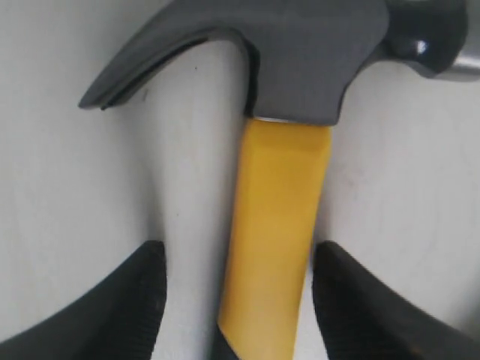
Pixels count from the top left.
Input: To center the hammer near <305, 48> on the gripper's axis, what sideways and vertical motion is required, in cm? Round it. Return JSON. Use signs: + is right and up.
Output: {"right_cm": 1, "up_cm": 7}
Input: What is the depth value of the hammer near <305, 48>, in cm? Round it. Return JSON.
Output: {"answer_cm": 9}
